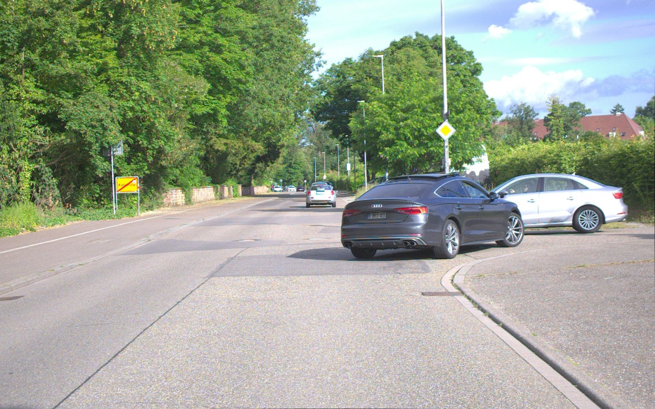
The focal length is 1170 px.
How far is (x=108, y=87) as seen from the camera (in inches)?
1975

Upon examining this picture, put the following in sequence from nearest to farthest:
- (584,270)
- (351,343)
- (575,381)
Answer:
(575,381), (351,343), (584,270)

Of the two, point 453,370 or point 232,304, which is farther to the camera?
point 232,304

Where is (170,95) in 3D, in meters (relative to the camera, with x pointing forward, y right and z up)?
(52.73, -6.98, 4.70)

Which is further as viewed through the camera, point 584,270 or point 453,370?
point 584,270

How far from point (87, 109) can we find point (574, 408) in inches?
1557

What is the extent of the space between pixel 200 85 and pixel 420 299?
4351 centimetres

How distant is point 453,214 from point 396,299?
481 cm

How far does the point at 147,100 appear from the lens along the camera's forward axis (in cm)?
5214

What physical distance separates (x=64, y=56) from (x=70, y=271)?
2860 centimetres

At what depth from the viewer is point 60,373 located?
9416 millimetres

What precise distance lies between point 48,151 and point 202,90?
16.9m

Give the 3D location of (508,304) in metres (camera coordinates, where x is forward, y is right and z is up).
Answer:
(13.62, 2.13, -1.21)

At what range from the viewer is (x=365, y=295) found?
49.1 ft

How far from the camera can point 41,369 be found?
9.73m

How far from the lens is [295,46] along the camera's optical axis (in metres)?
79.0

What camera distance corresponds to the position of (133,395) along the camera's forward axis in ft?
27.0

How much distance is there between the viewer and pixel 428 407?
7803mm

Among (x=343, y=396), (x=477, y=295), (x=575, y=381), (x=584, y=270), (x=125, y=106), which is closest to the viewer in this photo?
(x=343, y=396)

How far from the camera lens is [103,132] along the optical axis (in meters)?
45.5

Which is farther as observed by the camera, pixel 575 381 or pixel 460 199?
pixel 460 199

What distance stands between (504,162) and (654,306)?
4807cm

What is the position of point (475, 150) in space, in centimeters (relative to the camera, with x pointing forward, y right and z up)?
(5235, 670, 221)
